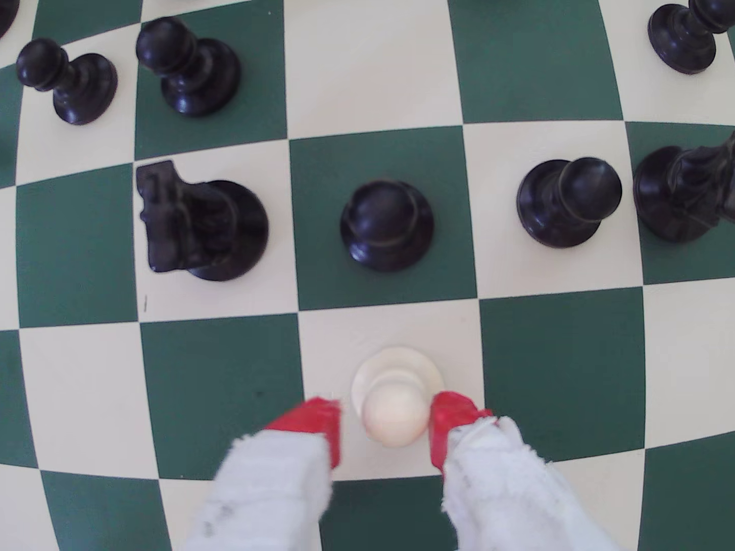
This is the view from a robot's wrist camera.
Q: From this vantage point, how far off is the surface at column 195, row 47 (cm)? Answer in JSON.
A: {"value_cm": 11.2}
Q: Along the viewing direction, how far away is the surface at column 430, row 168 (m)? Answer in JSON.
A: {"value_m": 0.127}
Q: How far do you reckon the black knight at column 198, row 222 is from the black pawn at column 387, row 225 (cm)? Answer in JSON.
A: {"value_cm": 3.4}
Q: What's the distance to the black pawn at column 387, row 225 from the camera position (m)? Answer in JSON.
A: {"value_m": 0.100}
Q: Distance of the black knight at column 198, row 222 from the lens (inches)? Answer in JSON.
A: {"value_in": 4.2}
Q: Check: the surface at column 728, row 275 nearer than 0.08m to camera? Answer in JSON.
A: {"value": false}
